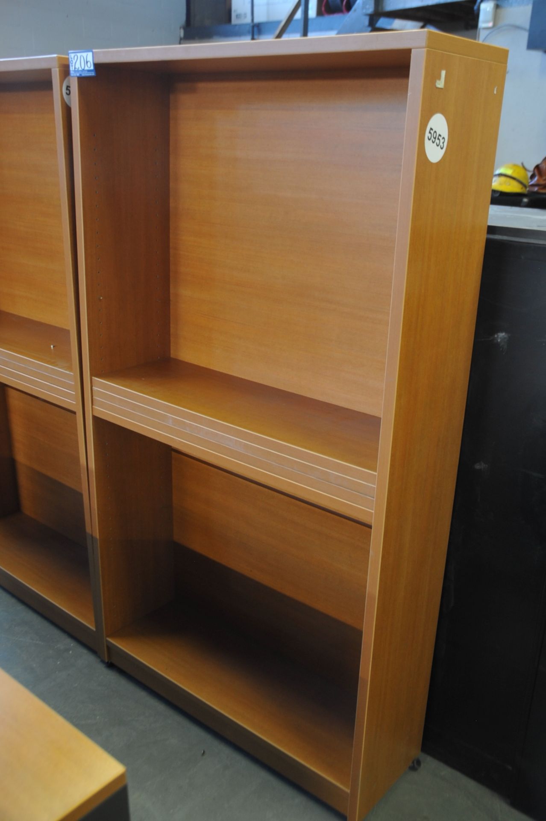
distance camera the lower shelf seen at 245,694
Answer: Estimated at 2.83 meters.
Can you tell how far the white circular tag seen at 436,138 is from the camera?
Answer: 2.10 meters from the camera.
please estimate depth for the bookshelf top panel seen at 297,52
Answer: Estimated at 2.16 meters.
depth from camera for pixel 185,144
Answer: I'd say 2.75 meters.
